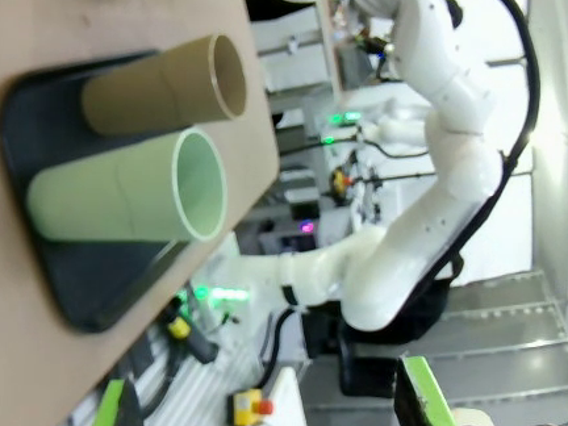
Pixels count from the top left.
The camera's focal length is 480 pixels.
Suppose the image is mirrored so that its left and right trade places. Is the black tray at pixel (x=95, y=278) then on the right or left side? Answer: right
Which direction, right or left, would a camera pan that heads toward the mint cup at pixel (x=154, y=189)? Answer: left
